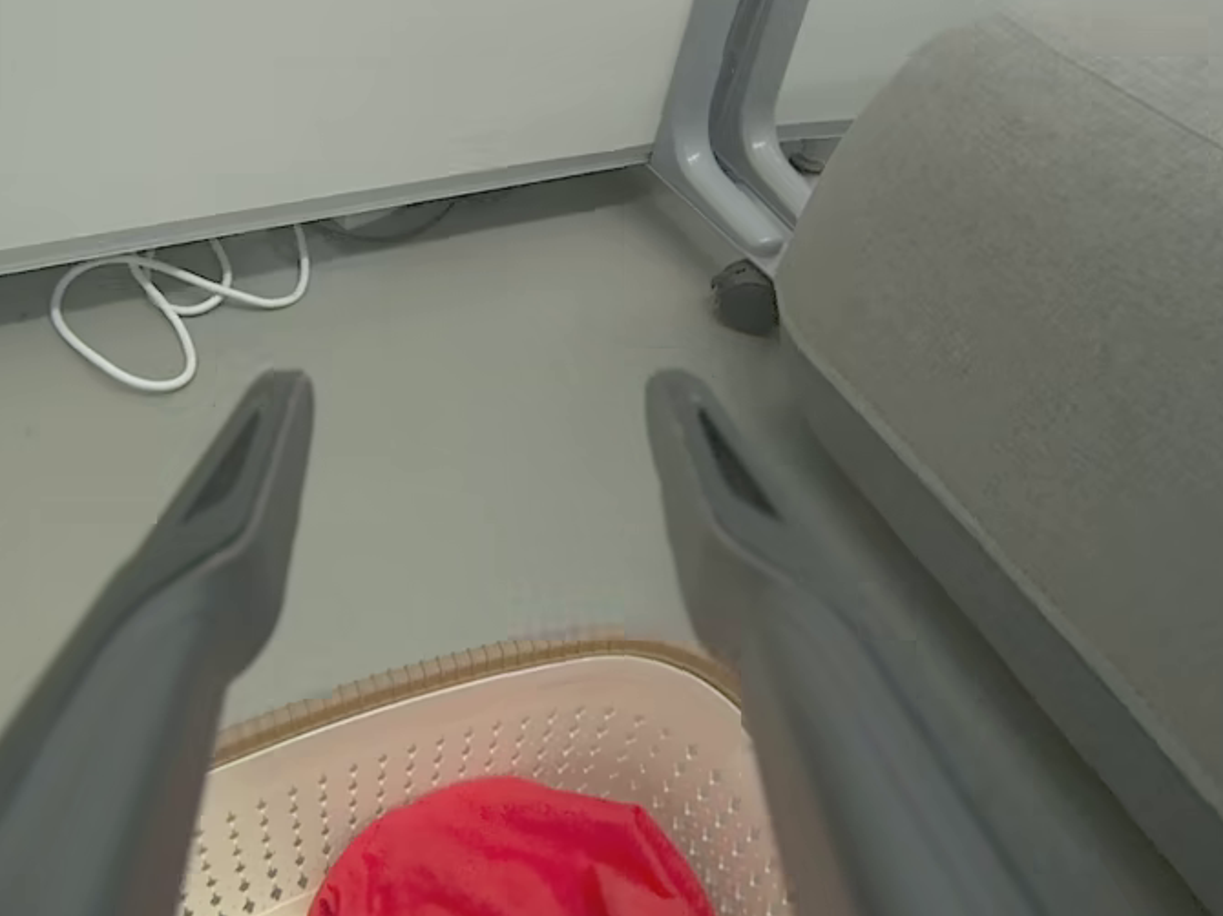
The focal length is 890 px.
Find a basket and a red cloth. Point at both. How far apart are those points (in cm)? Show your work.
Basket: pixel (601, 716), depth ≈ 38.0 cm
Red cloth: pixel (512, 904), depth ≈ 35.7 cm
Offset across the image ≈ 7.8 cm
Depth offset = 38.0 − 35.7 = 2.3 cm
Straight-line distance = √(offset across the image² + depth offset²) = √(7.8² + 2.3²) = 8.1 cm
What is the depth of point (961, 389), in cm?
46.1
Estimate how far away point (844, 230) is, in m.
0.53
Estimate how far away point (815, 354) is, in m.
0.56
